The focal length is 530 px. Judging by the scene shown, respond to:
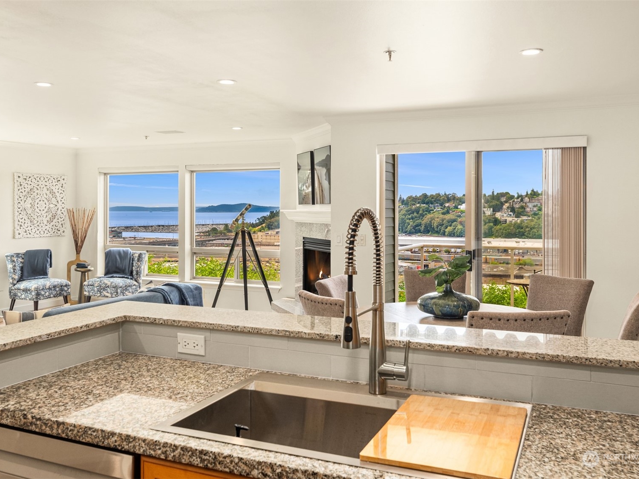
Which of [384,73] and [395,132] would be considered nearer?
[384,73]

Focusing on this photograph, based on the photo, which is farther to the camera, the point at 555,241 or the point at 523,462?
the point at 555,241

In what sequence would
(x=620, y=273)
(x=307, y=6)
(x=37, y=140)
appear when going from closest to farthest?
1. (x=307, y=6)
2. (x=620, y=273)
3. (x=37, y=140)

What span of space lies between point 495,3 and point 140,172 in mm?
6333

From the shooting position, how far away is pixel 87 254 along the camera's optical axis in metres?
8.00

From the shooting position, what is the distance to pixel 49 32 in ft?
8.92

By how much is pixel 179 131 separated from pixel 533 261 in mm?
4030

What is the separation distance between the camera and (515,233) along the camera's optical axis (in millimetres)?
4819

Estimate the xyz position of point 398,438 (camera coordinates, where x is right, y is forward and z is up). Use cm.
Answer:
(17, 115, -43)

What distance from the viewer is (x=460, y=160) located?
16.1 feet

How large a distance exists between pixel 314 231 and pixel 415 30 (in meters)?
3.76

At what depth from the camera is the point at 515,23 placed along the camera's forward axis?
2613mm

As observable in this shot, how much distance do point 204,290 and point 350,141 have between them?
332cm

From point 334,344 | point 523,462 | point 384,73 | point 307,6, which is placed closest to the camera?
point 523,462

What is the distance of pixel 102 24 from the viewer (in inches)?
103

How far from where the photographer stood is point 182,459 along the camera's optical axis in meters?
1.12

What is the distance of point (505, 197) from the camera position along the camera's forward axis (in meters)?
4.81

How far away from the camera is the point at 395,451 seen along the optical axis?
108 centimetres

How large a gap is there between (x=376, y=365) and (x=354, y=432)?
0.18 metres

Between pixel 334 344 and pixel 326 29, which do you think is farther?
pixel 326 29

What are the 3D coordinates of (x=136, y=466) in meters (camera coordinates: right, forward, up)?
(-0.41, 1.18, -0.51)

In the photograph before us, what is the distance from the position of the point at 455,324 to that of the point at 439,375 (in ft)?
5.72

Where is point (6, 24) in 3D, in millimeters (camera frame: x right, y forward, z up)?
(-1546, 2595, 1065)
